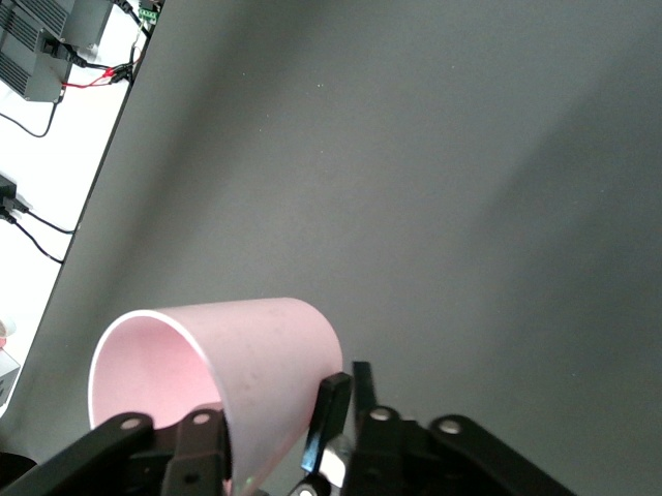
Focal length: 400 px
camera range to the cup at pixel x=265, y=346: 5.3 inches
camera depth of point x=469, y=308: 20.7 inches
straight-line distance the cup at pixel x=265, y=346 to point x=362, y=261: 16.5 inches
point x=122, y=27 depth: 22.1 inches
